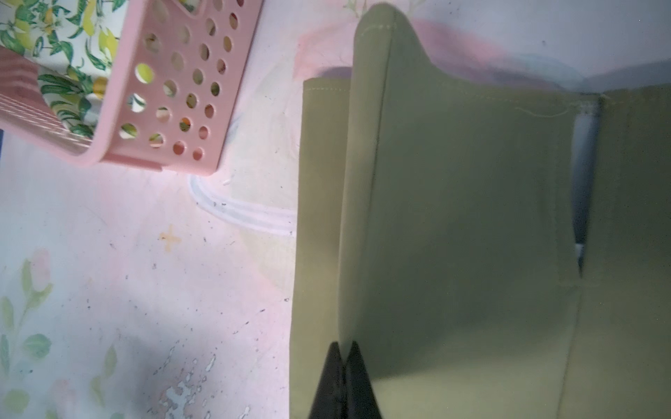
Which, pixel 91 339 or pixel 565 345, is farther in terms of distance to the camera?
pixel 91 339

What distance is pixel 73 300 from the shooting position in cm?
24.7

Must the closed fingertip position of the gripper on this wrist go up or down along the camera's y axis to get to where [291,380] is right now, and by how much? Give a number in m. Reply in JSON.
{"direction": "down", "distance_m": 0.062}

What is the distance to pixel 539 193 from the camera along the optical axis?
13.1 centimetres

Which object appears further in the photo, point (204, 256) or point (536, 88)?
point (204, 256)

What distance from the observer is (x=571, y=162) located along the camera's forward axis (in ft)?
0.419

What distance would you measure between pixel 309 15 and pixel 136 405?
35.0 centimetres

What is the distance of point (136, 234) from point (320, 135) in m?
0.199

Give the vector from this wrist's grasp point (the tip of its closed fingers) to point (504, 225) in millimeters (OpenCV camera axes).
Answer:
(93, -47, 39)

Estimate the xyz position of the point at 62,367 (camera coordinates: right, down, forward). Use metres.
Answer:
(-0.297, 0.147, 0.251)

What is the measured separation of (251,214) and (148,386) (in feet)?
0.602

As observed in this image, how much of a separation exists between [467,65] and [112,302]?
13.94 inches

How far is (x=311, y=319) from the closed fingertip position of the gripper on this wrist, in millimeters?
82

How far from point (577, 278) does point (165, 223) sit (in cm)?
29.7

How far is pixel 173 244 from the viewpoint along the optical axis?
20.9cm

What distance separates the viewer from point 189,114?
154 mm

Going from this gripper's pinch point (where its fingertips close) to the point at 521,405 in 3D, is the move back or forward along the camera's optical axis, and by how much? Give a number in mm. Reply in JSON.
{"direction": "forward", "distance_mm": 35}

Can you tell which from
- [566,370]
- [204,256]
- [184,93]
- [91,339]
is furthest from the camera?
[91,339]

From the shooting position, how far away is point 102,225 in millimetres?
235

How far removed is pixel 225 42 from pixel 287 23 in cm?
4.8

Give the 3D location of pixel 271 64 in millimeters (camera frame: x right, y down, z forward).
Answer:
(-54, -112, 183)

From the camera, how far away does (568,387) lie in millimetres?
124

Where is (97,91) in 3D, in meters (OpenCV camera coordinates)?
(-0.204, -0.100, 0.198)

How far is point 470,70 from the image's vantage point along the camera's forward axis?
144 millimetres

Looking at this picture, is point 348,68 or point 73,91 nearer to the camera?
point 348,68

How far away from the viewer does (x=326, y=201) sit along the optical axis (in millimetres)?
166

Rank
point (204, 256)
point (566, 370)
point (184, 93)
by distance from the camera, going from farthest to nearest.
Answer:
point (204, 256), point (184, 93), point (566, 370)
